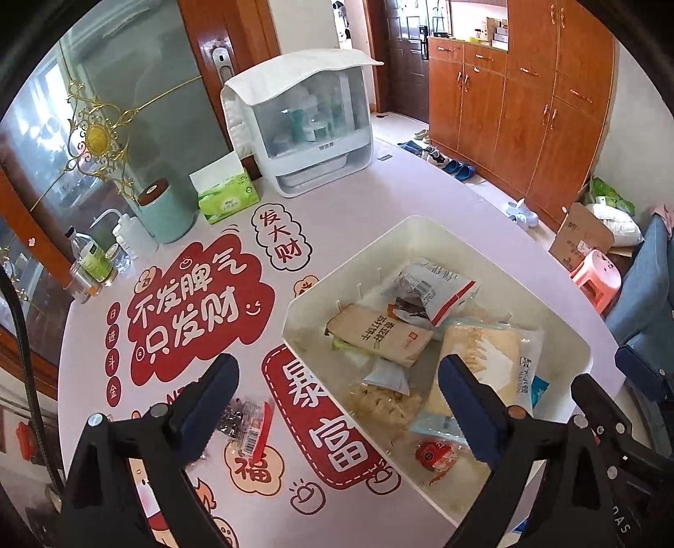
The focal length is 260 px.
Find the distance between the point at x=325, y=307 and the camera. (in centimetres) 32.7
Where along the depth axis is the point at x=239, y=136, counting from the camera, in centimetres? 48.8
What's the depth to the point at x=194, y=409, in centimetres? 7.1
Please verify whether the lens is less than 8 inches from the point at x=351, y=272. Nope.
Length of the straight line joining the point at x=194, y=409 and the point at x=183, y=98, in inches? 25.9
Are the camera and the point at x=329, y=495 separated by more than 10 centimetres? Yep.
